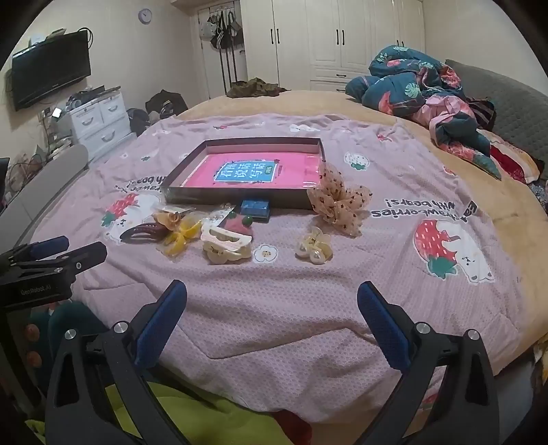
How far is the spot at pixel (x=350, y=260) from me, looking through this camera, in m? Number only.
0.246
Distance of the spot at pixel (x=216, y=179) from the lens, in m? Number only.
0.426
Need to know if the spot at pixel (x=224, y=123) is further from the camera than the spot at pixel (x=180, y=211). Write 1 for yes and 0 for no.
1
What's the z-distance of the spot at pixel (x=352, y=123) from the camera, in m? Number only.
0.654
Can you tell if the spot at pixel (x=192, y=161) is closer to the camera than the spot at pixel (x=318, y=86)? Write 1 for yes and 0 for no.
1
